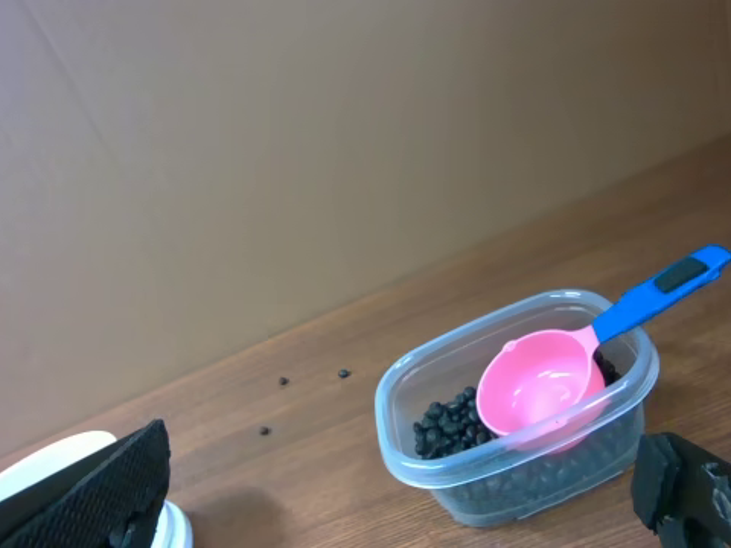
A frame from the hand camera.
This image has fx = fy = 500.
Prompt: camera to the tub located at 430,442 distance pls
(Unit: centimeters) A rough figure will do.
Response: approximately 31 cm

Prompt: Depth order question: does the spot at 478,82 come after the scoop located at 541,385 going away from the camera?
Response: yes

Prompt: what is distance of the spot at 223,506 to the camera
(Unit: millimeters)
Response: approximately 406 mm

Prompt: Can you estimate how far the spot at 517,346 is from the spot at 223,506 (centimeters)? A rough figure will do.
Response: approximately 27 cm

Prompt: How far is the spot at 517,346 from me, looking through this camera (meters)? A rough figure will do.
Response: approximately 0.30 m

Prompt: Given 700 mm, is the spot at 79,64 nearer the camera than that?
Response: yes

